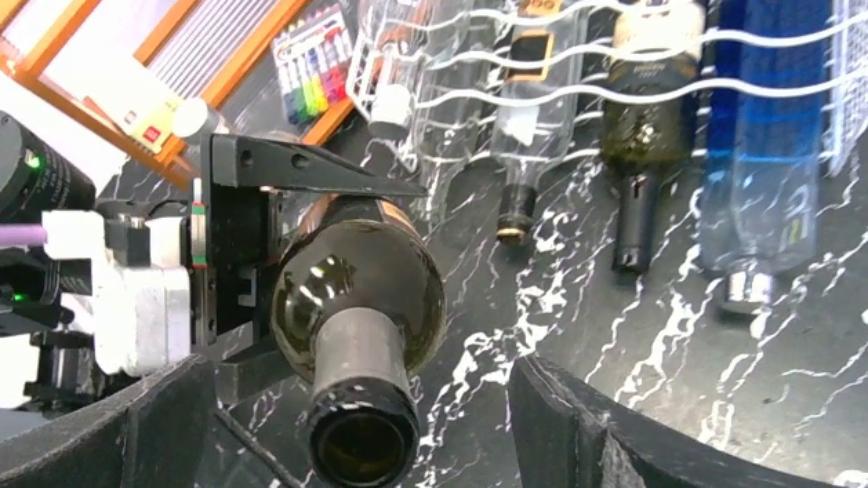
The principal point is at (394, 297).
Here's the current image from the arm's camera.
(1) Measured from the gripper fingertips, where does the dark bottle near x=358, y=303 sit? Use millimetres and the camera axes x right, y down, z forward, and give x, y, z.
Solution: [-5, -15, 61]
